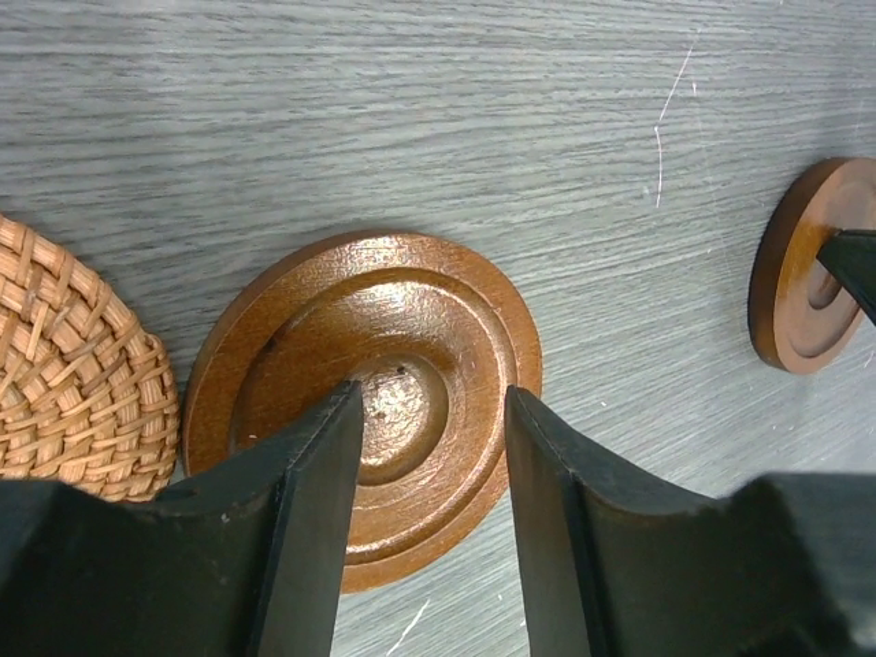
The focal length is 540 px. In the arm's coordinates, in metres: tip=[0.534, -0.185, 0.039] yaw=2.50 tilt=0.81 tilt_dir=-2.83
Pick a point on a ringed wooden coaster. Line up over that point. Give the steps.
Ringed wooden coaster: at (405, 314)
Where the gripper would land: (419, 385)
Gap right in the image ≈ -0.005 m
Gap up in the image ≈ 0.021 m
Image right, in the arm's axes = (cos(yaw), sin(yaw)) = (cos(2.50), sin(2.50)) = (-0.801, 0.598)
Image up, in the arm's axes = (-sin(yaw), cos(yaw)) = (-0.598, -0.801)
Move = gap right × image right + gap up × image up = -0.005 × (-0.801, 0.598) + 0.021 × (-0.598, -0.801) = (-0.009, -0.020) m
Target = tip + move = (0.534, -0.185) + (-0.009, -0.020) = (0.525, -0.205) m
Length of the move = √((-0.009)² + (-0.020)²) = 0.022 m
Already lined up (within 0.02 m)? 0.022 ≥ 0.02, so no
